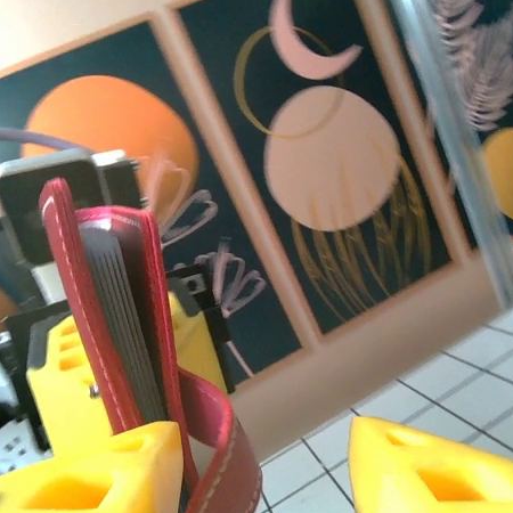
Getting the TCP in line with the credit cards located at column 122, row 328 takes 3.2 centimetres left and 1.6 centimetres up.
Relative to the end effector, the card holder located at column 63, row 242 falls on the left.
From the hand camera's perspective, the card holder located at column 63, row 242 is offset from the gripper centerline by 3.7 centimetres up.
